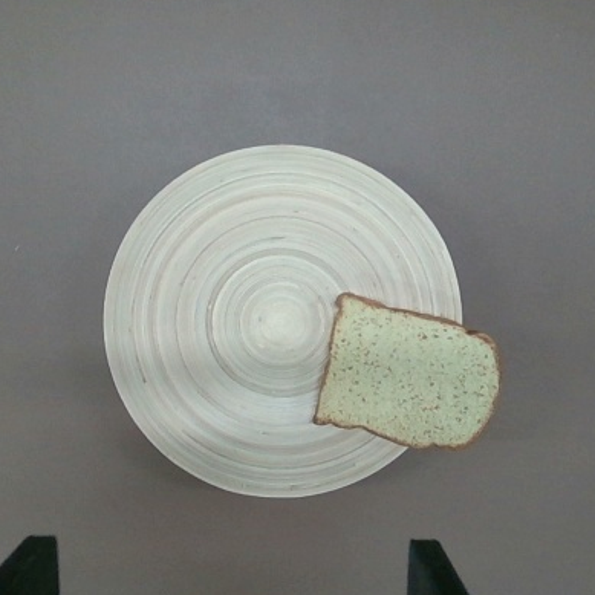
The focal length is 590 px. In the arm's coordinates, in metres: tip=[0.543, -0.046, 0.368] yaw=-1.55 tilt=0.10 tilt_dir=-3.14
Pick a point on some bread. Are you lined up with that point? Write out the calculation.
Bread: at (410, 377)
Going straight down, the gripper lands at: (263, 320)
Offset right in the image ≈ 0.122 m
Offset up in the image ≈ -0.042 m
Image right, in the arm's axes = (cos(yaw), sin(yaw)) = (cos(-1.55), sin(-1.55)) = (0.021, -1.000)
Image up, in the arm's axes = (-sin(yaw), cos(yaw)) = (1.000, 0.021)
Move = offset right × image right + offset up × image up = 0.122 × (0.021, -1.000) + (-0.042) × (1.000, 0.021) = (-0.039, -0.123) m
Goal = tip + move = (0.543, -0.046) + (-0.039, -0.123) = (0.504, -0.169) m
Distance to move = √((-0.039)² + (-0.123)²) = 0.129 m
Lined up (within 0.02 m)? 0.129 ≥ 0.02, so no
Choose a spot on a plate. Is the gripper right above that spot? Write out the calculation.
Plate: at (230, 273)
Going straight down, the gripper lands at: (263, 320)
Offset right in the image ≈ -0.027 m
Offset up in the image ≈ 0.043 m
Image right, in the arm's axes = (cos(yaw), sin(yaw)) = (cos(-1.55), sin(-1.55)) = (0.021, -1.000)
Image up, in the arm's axes = (-sin(yaw), cos(yaw)) = (1.000, 0.021)
Move = offset right × image right + offset up × image up = -0.027 × (0.021, -1.000) + 0.043 × (1.000, 0.021) = (0.042, 0.028) m
Goal = tip + move = (0.543, -0.046) + (0.042, 0.028) = (0.585, -0.018) m
Distance to move = √(0.042² + 0.028²) = 0.050 m
Lined up (within 0.02 m)? 0.050 ≥ 0.02, so no
